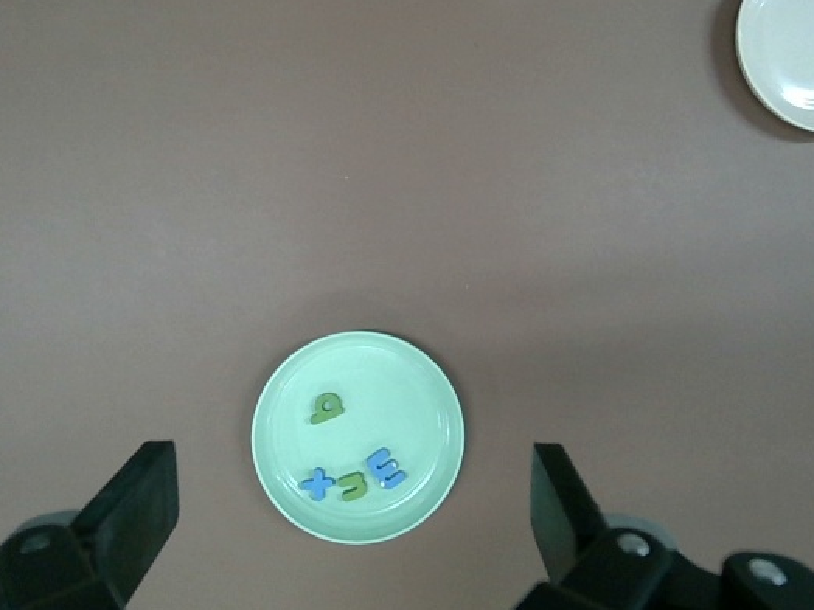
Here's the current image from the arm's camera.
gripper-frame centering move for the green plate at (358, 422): 2.3 cm left, 14.3 cm down
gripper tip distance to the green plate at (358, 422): 43.7 cm
